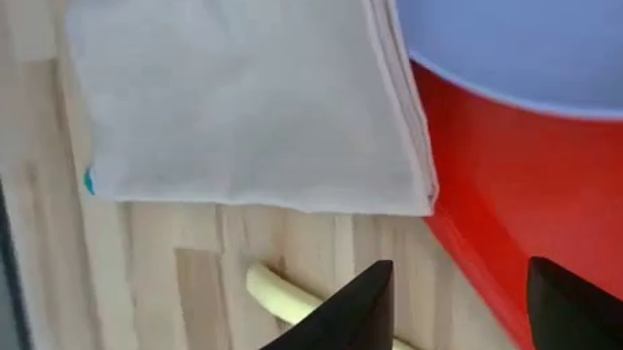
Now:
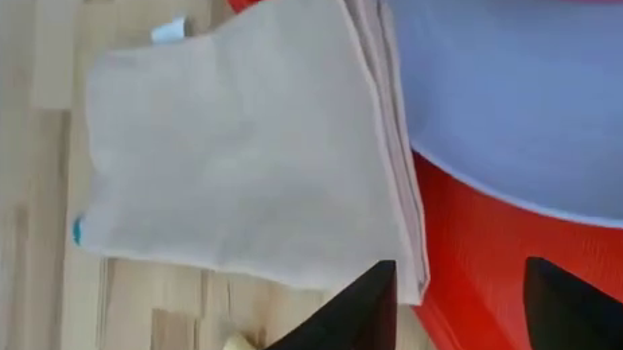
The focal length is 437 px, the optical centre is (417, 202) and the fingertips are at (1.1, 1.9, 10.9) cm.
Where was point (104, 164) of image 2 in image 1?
[101, 111]
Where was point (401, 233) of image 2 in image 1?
[407, 151]
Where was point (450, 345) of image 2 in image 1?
[464, 255]
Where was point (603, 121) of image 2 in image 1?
[604, 12]
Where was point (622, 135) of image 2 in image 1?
out of view
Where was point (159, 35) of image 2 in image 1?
out of view
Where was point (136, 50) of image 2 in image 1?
out of view
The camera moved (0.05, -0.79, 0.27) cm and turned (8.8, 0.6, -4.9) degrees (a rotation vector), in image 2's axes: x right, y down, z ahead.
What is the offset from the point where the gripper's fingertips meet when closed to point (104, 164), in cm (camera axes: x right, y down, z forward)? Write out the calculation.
Match in image 1: (101, 111)
Lens distortion: small, but the shift is too small to rely on once the turn is undone
Depth by eye ≈ 26.3 cm
Right of the camera ≈ -19.1 cm
Down from the camera ≈ -2.3 cm
From the fingertips = (right, down, depth) − fingertips = (-19.1, -2.3, 26.3) − (1.1, 1.9, 10.9) = (-20.2, -4.2, 15.4) cm
If I closed now, would that point be between the fingertips? no
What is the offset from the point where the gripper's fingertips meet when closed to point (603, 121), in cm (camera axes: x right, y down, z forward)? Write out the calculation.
Match in image 1: (604, 12)
Lens distortion: small, but the shift is too small to rely on once the turn is undone
Depth by eye ≈ 16.4 cm
Right of the camera = (x − centre x) × depth / focal length = (603 − 417) × 16.4 / 437 = 7.0 cm
Down from the camera = (y − centre y) × depth / focal length = (121 − 202) × 16.4 / 437 = -3.0 cm
From the fingertips = (right, down, depth) − fingertips = (7.0, -3.0, 16.4) − (1.1, 1.9, 10.9) = (5.9, -4.9, 5.5) cm
If I closed now, would that point be between the fingertips? no
